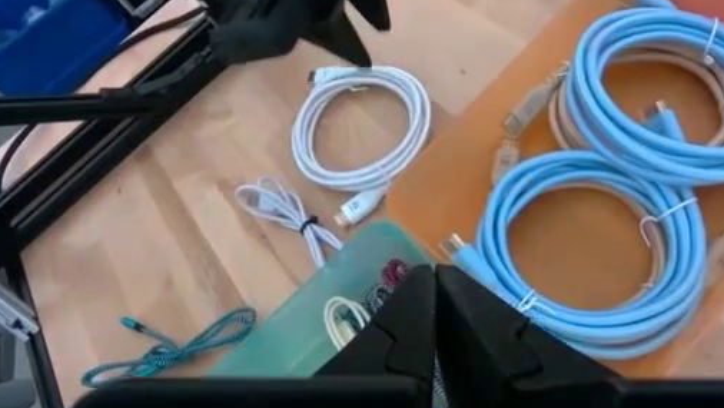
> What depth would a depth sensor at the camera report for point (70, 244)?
51.0 cm
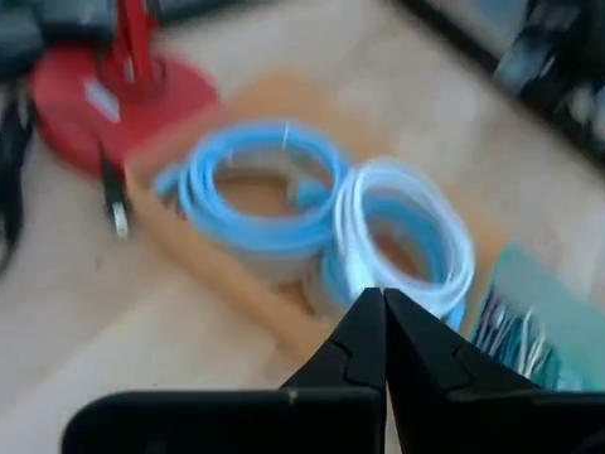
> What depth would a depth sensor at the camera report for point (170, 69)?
38.5 cm
